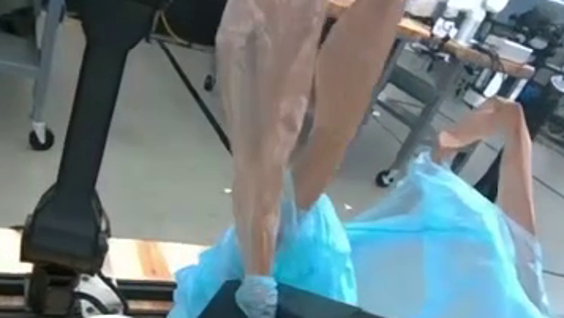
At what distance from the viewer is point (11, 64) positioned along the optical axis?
2125 mm

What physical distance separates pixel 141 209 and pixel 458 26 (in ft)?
7.269

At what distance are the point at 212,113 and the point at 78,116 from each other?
10.281ft

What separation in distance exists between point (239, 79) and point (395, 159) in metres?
3.685

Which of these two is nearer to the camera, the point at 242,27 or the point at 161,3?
the point at 242,27

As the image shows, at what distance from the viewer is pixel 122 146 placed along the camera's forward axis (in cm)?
265.1

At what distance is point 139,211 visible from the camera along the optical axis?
7.217ft

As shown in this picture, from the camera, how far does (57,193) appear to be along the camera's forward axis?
0.478 metres

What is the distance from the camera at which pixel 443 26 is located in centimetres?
333.0

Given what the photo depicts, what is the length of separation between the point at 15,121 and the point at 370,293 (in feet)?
8.597

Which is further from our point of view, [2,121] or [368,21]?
[2,121]

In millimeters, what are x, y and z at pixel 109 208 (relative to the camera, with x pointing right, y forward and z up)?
(-747, 2130, -209)

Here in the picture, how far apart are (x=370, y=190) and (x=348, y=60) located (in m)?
3.393

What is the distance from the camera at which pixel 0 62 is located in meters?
2.100

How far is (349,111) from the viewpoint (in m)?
0.122

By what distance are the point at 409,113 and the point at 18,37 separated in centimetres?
251.2

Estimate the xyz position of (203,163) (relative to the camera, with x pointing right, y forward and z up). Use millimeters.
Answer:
(-449, 2860, -27)

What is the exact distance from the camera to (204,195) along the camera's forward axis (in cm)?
256.6

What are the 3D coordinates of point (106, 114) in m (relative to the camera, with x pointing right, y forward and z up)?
(-0.167, 0.474, 0.043)

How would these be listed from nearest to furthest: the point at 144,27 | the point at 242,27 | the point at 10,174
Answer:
the point at 242,27 → the point at 144,27 → the point at 10,174

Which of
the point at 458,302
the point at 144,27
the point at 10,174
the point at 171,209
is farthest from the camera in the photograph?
the point at 171,209

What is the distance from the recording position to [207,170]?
9.194 feet
